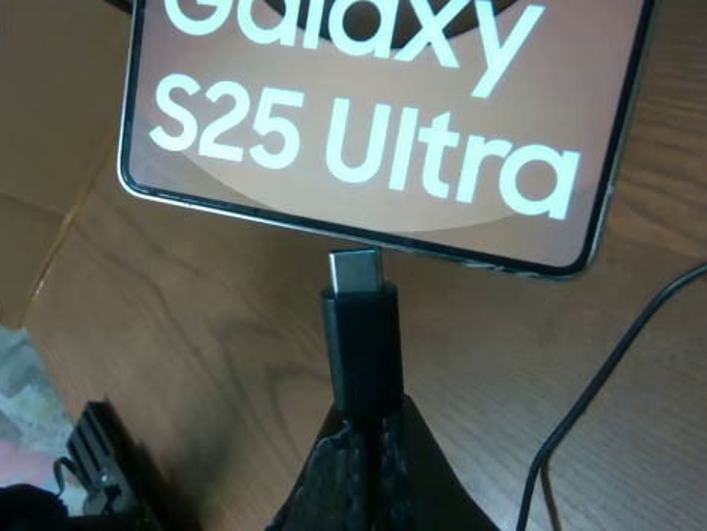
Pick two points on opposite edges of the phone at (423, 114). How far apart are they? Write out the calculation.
Physical span ≈ 7.5 cm
Opposite edges: (127, 84), (622, 135)
Apparent span = √((622 − 127)² + (135 − 84)²) = 498 px
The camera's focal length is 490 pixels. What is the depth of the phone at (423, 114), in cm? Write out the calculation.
Depth = focal length × physical span ÷ apparent span = 490 × 7.5 ÷ 498 = 7.4 cm
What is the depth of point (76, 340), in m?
0.691
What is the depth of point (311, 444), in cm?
39.0
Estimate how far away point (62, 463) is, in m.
0.527
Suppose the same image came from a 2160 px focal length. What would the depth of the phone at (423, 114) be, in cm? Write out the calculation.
Depth = focal length × physical span ÷ apparent span = 2160 × 7.5 ÷ 498 = 32.5 cm
